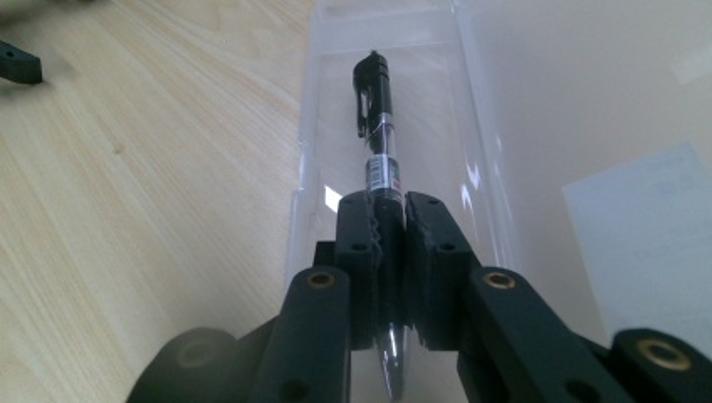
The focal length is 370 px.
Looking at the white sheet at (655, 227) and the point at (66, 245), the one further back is the point at (66, 245).
